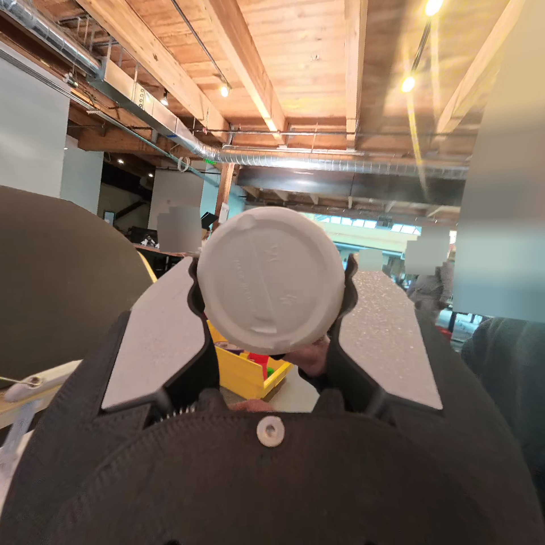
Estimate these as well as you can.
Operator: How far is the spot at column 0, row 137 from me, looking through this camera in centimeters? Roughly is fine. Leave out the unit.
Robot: 310
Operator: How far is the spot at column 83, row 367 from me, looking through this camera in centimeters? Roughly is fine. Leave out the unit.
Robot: 7
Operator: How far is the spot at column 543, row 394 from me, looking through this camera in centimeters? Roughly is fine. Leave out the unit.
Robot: 26
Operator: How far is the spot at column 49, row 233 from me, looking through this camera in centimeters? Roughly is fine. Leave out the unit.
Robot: 39
